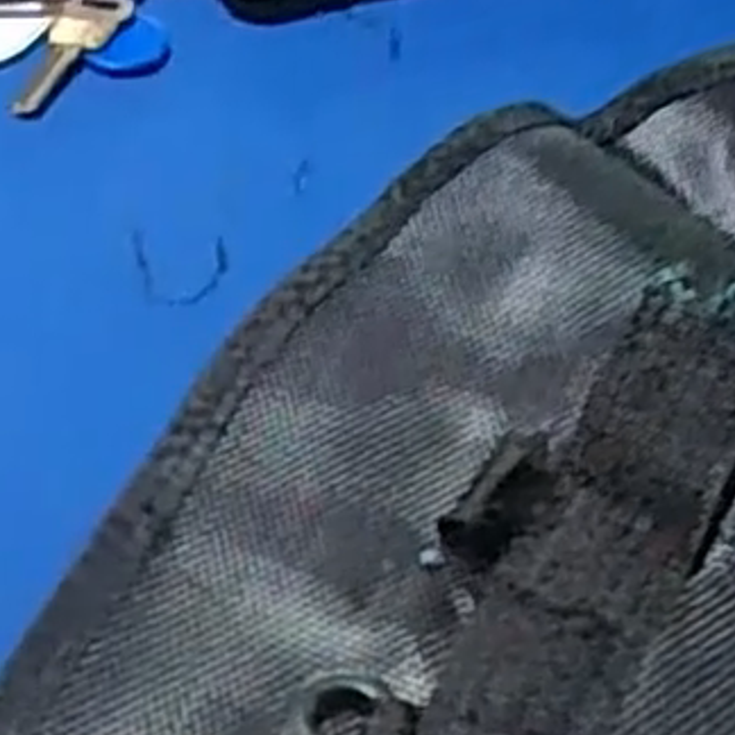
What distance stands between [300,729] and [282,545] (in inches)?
2.05

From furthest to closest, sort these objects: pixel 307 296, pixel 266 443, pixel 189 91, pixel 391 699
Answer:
1. pixel 189 91
2. pixel 307 296
3. pixel 266 443
4. pixel 391 699

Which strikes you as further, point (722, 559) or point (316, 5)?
point (316, 5)

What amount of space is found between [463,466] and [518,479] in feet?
0.04

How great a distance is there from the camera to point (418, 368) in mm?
381

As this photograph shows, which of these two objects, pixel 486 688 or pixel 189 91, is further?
pixel 189 91

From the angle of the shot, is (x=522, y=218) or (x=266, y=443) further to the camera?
(x=522, y=218)

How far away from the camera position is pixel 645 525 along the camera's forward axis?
0.35m

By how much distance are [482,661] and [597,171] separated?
162mm

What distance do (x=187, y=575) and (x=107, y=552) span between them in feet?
0.06

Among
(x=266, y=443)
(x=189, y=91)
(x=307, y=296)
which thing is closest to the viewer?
(x=266, y=443)

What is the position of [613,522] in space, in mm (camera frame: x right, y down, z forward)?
(57, 36, 350)

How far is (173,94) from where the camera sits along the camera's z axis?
1.549ft

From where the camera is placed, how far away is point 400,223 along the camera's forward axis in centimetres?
42.1

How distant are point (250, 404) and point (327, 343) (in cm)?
2.9

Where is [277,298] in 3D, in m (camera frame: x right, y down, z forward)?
(-0.025, -0.019, 0.404)

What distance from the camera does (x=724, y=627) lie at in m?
0.34

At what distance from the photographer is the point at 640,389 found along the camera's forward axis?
1.189 feet

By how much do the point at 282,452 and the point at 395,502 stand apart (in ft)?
0.10

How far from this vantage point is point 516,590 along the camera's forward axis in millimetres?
341

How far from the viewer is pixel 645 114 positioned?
0.47 m

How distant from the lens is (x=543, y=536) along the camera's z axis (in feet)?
1.14

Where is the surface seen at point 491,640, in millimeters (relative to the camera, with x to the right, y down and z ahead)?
(27, 61, 333)
